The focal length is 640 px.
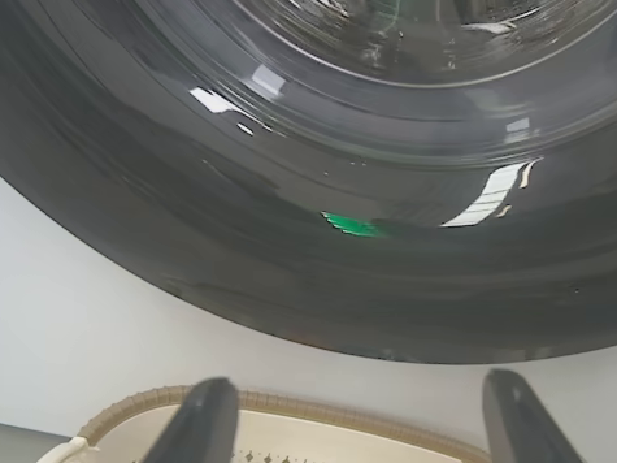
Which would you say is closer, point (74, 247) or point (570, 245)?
point (570, 245)

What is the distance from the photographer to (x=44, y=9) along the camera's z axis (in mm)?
291

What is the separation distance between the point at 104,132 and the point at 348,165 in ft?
0.369

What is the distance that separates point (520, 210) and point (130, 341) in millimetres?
257

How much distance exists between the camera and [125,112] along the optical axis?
1.003ft

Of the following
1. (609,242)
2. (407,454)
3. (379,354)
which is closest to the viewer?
(609,242)

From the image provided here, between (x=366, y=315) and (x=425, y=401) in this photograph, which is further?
(x=425, y=401)

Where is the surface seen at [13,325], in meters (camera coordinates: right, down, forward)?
(-0.187, 0.062, 0.421)

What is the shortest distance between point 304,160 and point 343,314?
80mm

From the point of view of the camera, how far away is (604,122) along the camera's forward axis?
29.7 centimetres

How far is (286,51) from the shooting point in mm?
330

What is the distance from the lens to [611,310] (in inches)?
11.64

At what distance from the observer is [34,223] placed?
371 millimetres

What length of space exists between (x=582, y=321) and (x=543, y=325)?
1.9 centimetres

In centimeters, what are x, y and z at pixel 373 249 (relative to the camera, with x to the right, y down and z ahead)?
(3.3, 1.0, 31.4)

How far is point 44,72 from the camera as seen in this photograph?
0.976 feet

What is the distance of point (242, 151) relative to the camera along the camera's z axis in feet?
1.020
